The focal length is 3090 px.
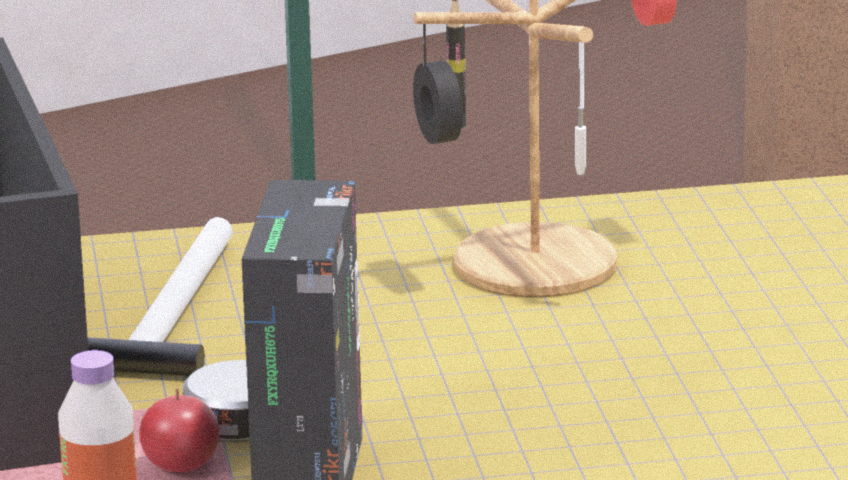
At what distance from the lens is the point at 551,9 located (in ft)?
8.637

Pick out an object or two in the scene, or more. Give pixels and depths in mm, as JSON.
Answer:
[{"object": "bottle", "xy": [96, 423], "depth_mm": 2222}, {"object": "hammer", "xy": [166, 313], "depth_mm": 2589}]

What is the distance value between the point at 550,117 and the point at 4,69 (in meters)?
2.833

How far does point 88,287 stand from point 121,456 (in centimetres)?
48.0

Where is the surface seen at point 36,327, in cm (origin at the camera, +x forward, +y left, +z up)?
(233.8, 29.3, -6.6)

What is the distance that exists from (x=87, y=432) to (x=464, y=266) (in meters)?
0.556

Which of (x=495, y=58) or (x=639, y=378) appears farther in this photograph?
(x=495, y=58)

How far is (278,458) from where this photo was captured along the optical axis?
7.403 feet

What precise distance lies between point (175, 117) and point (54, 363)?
304.7 cm

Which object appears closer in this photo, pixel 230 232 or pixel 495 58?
pixel 230 232

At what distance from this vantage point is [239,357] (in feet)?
8.393

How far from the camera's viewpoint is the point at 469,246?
2.731m

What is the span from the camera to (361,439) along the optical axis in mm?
2406

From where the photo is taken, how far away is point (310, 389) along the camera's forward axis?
2.233 metres

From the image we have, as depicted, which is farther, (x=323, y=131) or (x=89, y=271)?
(x=323, y=131)

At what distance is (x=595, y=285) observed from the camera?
2.678 metres

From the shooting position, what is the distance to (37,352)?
2345 millimetres

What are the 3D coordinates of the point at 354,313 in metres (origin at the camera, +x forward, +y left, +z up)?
(2.343, 0.053, -0.056)
